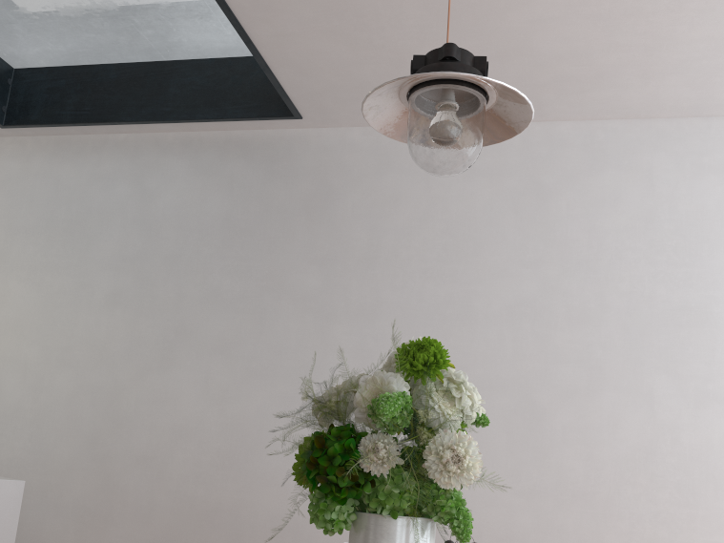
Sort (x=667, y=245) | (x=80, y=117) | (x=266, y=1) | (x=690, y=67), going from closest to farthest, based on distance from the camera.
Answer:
(x=266, y=1) < (x=690, y=67) < (x=667, y=245) < (x=80, y=117)

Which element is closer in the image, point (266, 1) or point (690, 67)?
point (266, 1)

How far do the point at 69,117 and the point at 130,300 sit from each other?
935 mm

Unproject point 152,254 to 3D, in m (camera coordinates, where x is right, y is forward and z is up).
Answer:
(-0.96, 3.83, 0.08)

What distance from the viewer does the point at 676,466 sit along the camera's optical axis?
3110 millimetres

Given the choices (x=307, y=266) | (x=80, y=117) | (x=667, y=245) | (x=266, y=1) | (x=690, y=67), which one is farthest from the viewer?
(x=80, y=117)

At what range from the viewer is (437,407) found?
1230 mm

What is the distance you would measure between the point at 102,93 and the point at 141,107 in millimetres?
230

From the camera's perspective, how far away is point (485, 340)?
3.39 m

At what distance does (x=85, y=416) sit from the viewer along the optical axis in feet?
12.1

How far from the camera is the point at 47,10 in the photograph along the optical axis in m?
3.59

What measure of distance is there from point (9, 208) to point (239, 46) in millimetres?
1401

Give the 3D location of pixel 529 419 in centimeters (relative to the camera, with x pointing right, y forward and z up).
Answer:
(65, 327, -57)

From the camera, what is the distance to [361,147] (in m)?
3.74

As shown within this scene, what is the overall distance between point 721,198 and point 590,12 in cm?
102

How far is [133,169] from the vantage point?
13.1ft

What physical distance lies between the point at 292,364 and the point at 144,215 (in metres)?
1.03

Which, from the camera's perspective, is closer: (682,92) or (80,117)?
(682,92)

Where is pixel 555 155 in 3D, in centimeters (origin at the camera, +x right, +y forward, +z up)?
(80, 353, 48)

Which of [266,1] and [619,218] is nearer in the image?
[266,1]

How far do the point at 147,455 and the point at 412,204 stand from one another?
156cm

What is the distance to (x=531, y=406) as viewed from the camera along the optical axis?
3.28m

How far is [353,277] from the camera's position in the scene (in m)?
3.59
